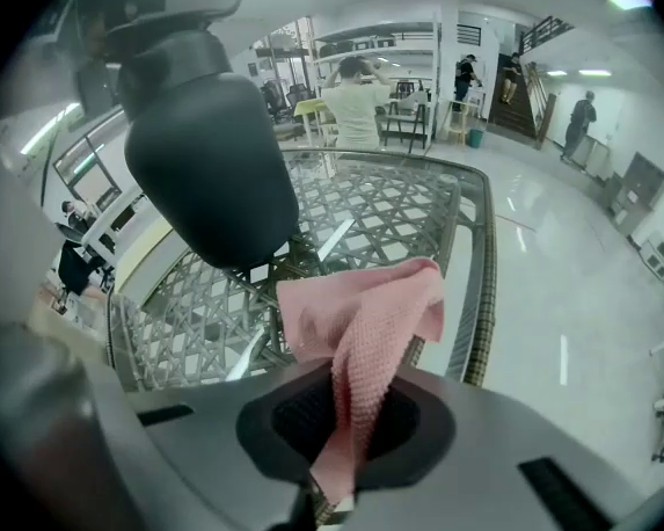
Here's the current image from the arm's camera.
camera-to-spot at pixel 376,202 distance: 24.6 centimeters
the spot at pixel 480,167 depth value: 155.0 centimeters
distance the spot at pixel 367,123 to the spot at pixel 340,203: 161.0 centimeters
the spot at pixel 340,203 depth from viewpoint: 26.2 centimeters
